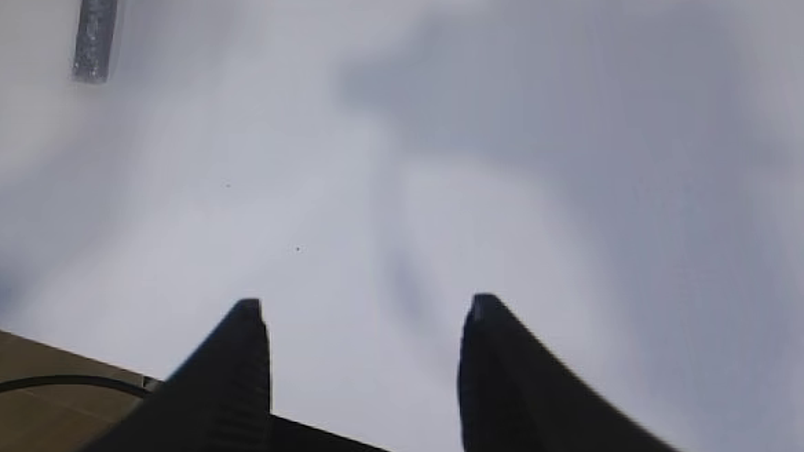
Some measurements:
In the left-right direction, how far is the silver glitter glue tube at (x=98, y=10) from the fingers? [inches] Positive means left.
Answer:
5.1
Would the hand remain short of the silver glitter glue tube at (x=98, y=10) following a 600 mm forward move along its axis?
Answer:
Nope
